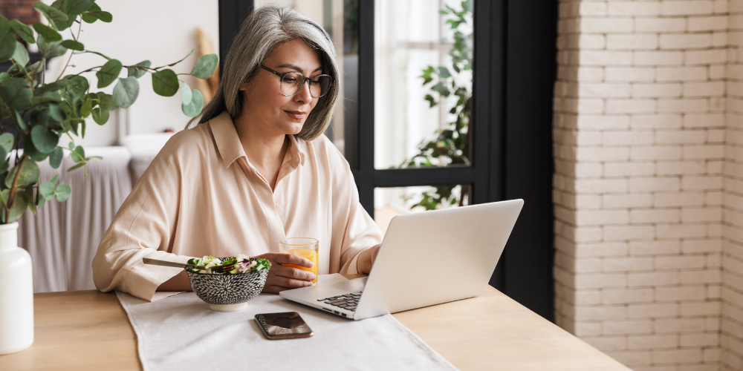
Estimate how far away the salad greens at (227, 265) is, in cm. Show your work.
Edge pixels: (185, 266), (271, 263)
Real size across the view ≈ 16.7 cm
Size in the image = sqrt((271 - 185)^2 + (266 - 263)^2) = 86 px
Focal length ≈ 670 px
Depth = focal length * real size / size in the image = 670 * 16.7 / 86 = 130.1 cm
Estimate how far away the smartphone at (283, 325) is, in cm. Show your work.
Edge pixels: (254, 315), (313, 334)
Real size across the view ≈ 10.8 cm
Size in the image = sqrt((313 - 254)^2 + (334 - 315)^2) = 62 px
Depth = focal length * real size / size in the image = 670 * 10.8 / 62 = 116.7 cm
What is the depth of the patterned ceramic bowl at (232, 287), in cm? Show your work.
Edge pixels: (185, 268), (270, 264)
Real size across the view ≈ 16.2 cm
Size in the image = sqrt((270 - 185)^2 + (268 - 264)^2) = 85 px
Depth = focal length * real size / size in the image = 670 * 16.2 / 85 = 127.7 cm
